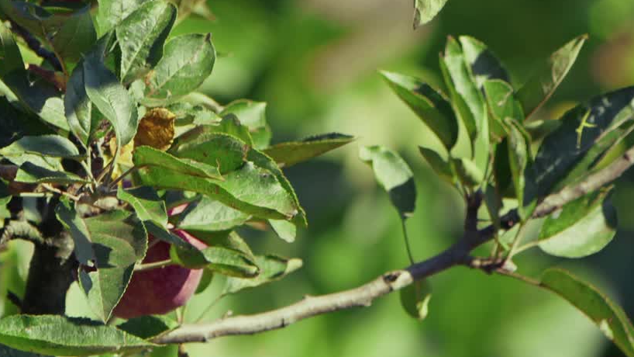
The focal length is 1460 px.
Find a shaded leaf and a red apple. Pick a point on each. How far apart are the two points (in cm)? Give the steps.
Shaded leaf: at (60, 335), depth ≈ 62.7 cm
Red apple: at (160, 283), depth ≈ 74.8 cm
Difference across the image ≈ 3.9 cm
Depth difference = 74.8 − 62.7 = 12.1 cm
Distance = √(difference across the image² + depth difference²) = √(3.9² + 12.1²) = 12.7 cm
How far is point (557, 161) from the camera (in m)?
0.744
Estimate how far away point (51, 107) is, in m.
0.642
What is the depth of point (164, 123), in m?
0.677
